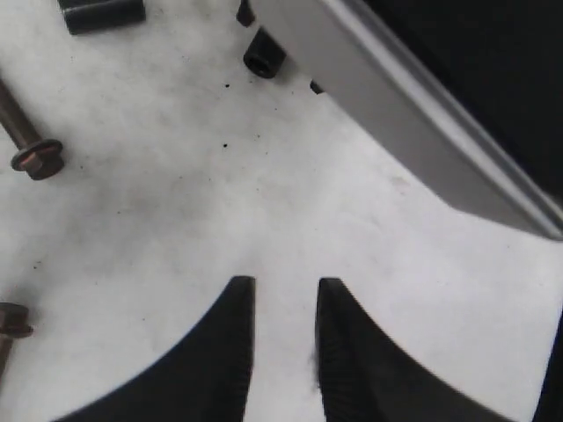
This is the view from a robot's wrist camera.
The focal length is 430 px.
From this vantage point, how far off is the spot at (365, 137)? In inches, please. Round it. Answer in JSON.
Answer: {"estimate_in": 9}
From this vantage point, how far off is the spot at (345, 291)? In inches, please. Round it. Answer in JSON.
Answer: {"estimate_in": 4}
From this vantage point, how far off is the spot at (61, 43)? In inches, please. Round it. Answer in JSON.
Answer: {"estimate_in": 8}
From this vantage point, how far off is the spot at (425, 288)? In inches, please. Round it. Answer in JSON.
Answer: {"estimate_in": 9}
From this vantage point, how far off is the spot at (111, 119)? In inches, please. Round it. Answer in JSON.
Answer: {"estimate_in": 8}
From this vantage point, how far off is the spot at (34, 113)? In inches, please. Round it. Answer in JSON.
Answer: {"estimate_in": 7}
